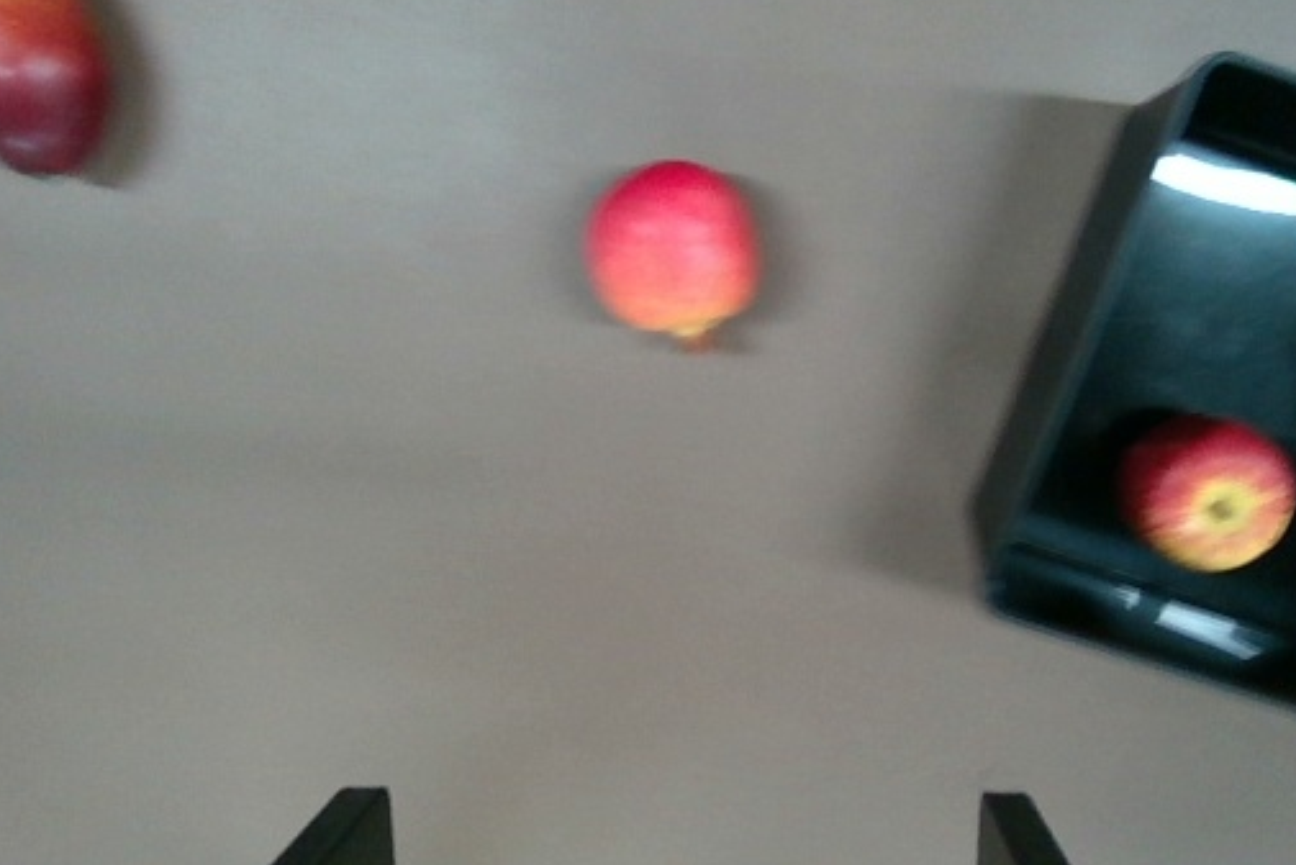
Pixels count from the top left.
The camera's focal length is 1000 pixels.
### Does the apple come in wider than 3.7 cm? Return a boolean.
true

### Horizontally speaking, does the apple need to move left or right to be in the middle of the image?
left

